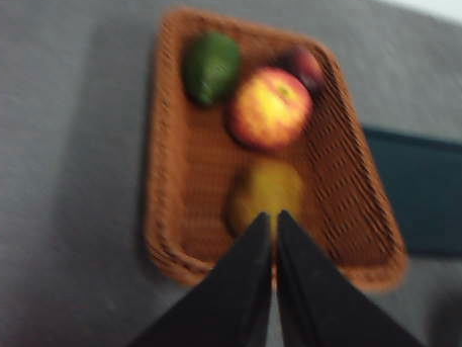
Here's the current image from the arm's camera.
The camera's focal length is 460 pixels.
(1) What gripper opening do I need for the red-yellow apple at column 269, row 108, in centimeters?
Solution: about 7.2 centimeters
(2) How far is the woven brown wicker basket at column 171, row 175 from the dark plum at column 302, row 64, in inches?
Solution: about 7.5 inches
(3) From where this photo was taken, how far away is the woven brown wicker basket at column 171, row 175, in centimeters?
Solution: about 32.7 centimeters
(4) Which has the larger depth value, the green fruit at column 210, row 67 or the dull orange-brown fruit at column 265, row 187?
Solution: the green fruit
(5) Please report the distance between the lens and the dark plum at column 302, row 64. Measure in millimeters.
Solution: about 458 millimeters
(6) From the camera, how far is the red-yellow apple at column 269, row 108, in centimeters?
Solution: about 39.4 centimeters
